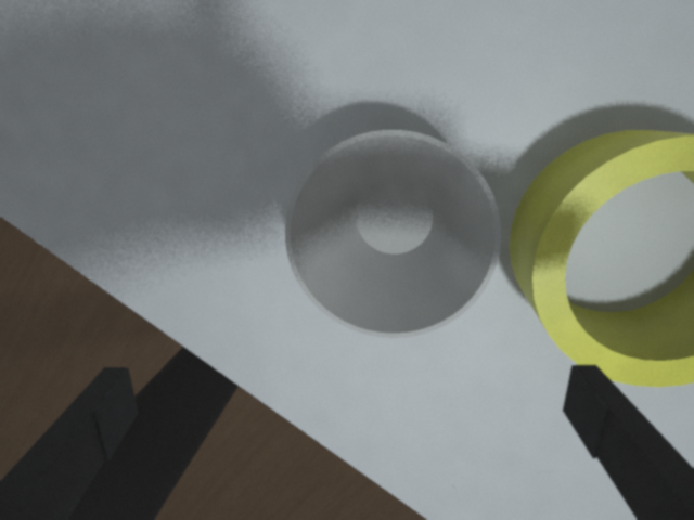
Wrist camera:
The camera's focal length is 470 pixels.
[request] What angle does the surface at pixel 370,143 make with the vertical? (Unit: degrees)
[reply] 26
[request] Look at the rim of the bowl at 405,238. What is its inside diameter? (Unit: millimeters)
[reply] 82
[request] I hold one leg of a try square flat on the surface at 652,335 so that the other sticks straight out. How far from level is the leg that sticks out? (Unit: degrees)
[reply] 0
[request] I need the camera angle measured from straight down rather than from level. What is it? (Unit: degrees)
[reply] 19
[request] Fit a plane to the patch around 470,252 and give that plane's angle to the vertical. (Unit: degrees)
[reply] 27
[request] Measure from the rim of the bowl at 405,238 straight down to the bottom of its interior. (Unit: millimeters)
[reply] 44
